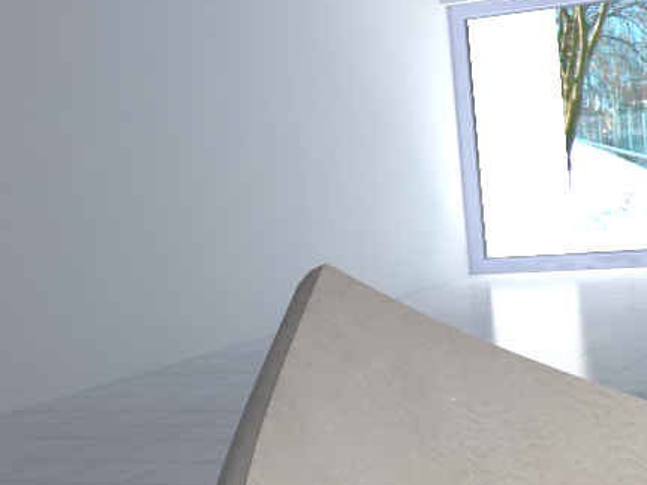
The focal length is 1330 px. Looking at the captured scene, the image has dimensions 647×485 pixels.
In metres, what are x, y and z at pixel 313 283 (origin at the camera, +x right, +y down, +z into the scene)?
(-0.01, 0.04, 1.42)

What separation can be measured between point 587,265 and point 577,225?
1.75 meters

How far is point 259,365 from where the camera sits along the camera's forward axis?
6097mm

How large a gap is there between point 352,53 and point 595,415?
6954 millimetres

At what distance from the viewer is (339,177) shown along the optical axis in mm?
8076

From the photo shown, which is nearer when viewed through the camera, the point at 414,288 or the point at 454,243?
the point at 414,288

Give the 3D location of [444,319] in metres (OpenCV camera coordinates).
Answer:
(0.66, 0.42, 7.22)

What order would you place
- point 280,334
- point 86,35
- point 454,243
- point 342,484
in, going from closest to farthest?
point 342,484
point 280,334
point 86,35
point 454,243

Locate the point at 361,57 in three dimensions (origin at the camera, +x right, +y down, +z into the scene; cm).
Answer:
(24, -118, 843)

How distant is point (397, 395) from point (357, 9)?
283 inches

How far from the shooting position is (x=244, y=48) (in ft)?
23.6

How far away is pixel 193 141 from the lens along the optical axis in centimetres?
671

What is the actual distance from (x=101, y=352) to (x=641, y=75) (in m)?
6.23

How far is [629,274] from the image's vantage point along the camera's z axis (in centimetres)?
876

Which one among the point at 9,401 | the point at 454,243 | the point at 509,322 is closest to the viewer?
the point at 9,401

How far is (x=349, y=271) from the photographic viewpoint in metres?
8.13

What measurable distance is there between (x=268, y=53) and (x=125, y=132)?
1.45 meters

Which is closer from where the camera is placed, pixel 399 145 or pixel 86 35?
pixel 86 35

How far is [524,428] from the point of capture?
1.46 m

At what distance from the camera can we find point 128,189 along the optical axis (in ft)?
20.4

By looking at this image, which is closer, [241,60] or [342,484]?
[342,484]

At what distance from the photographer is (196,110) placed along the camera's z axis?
22.1 feet

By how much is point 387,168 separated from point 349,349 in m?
7.31
